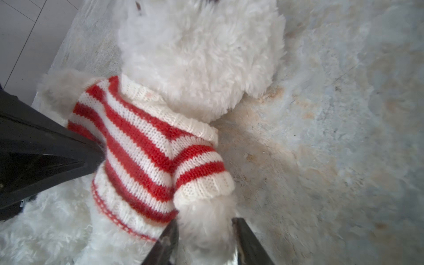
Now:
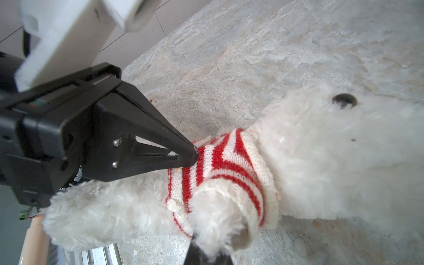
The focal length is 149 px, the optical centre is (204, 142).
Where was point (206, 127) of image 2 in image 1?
hidden
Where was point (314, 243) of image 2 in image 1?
[251, 183]
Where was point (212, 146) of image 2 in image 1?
moved
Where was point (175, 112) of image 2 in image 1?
hidden
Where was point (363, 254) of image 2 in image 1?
[309, 175]
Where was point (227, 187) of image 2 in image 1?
moved
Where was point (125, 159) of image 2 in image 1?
moved
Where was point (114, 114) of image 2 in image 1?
moved
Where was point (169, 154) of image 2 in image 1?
moved
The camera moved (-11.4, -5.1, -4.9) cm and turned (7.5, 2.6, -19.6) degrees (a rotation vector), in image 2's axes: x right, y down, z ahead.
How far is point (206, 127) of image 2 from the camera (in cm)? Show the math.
Same point in image 1: hidden, so can't triangulate
Depth ≈ 29.3 cm
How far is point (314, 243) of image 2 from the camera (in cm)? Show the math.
Same point in image 1: (251, 183)
Lens distortion: small, but non-square pixels can throw off triangulation
Depth ≈ 18.1 cm
